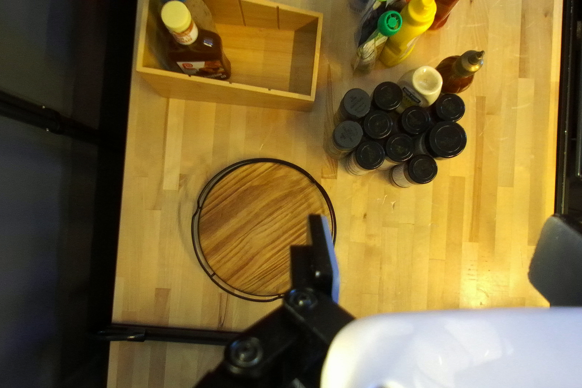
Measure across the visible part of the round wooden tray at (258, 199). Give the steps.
Physical size ≈ 24.5 cm
Edge pixels: (210, 277), (306, 172)
Size in pixels = √((306 - 210)² + (277 - 172)²) = 142 px
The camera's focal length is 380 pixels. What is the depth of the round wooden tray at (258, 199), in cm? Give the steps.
Depth = focal length × physical size / size in pixels = 380 × 24.5 / 142 = 65.6 cm
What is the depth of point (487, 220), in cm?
66.6
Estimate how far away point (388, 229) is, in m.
0.667
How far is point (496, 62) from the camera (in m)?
0.670
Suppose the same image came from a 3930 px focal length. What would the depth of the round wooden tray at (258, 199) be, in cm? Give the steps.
Depth = focal length × physical size / size in pixels = 3930 × 24.5 / 142 = 678.1 cm
